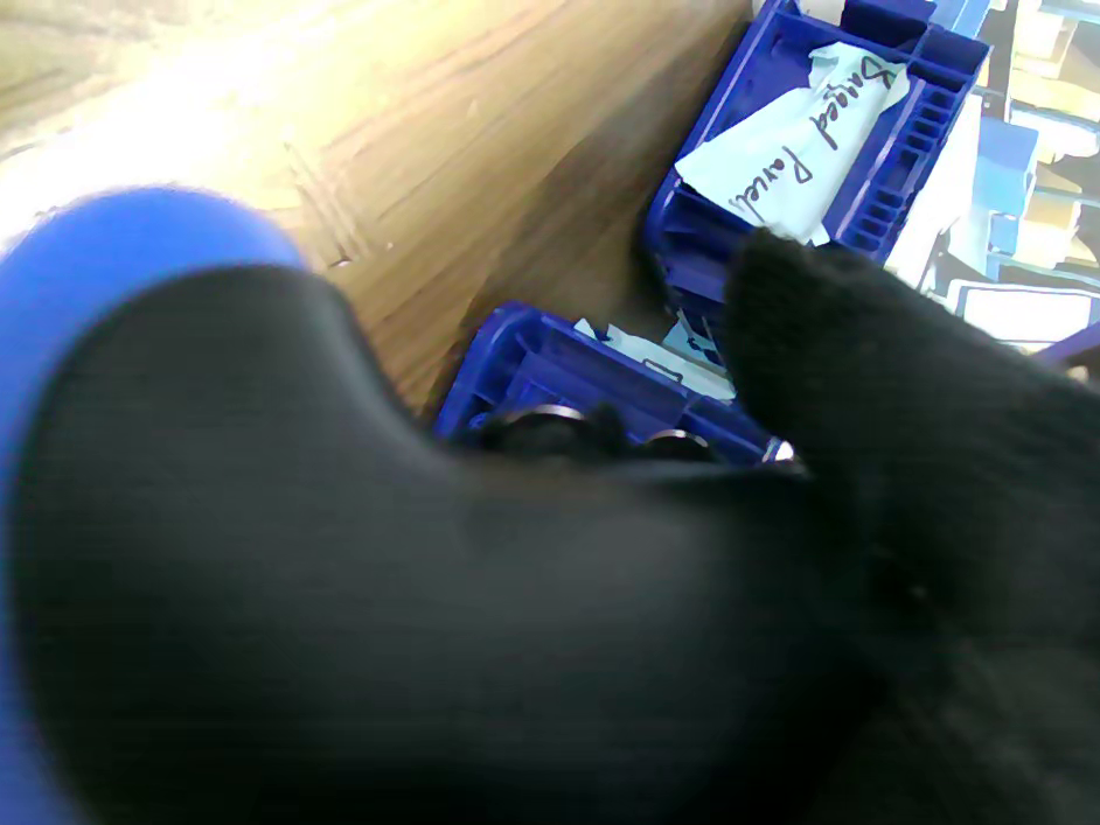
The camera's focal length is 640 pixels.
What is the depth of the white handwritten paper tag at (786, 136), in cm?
38.9
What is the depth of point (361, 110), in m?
0.185
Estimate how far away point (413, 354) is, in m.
0.264
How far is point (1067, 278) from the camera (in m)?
0.673
